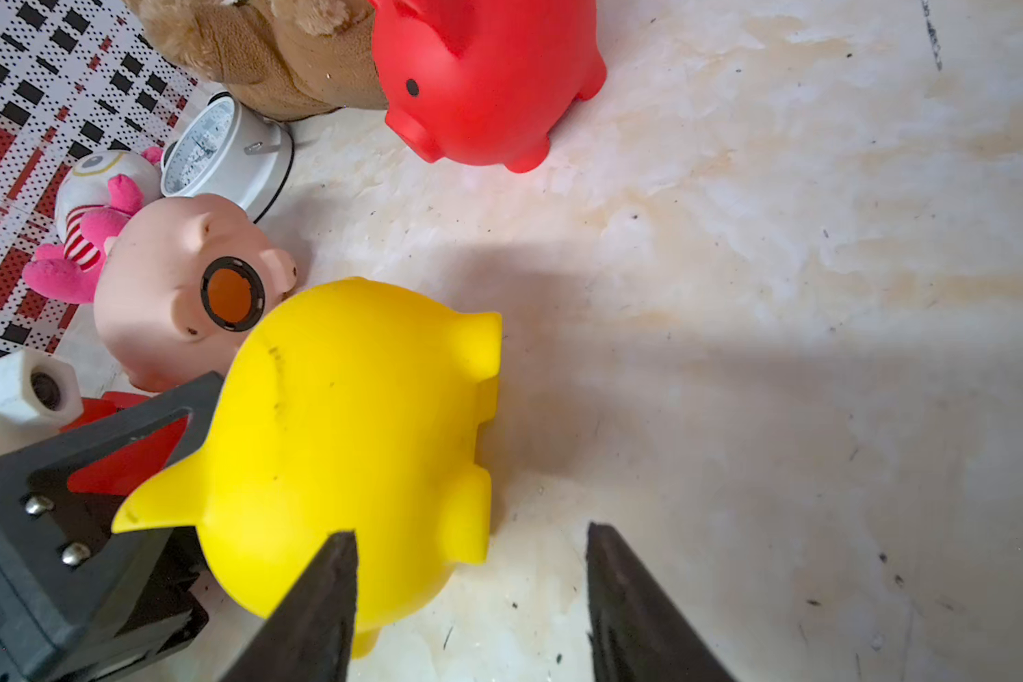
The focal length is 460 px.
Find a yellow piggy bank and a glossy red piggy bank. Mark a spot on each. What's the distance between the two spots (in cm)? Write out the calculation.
Yellow piggy bank: pixel (358, 395), depth ≈ 13.0 cm
Glossy red piggy bank: pixel (486, 13), depth ≈ 19.5 cm
Offset across the image ≈ 14.5 cm
Depth offset = 19.5 - 13.0 = 6.5 cm
Distance = sqrt(offset across the image^2 + depth offset^2) = sqrt(14.5^2 + 6.5^2) = 15.9 cm
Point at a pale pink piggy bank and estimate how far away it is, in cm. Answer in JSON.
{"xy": [194, 278], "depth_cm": 26.9}
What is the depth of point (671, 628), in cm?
7.0
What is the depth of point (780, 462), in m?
0.155
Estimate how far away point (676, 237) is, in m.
0.205
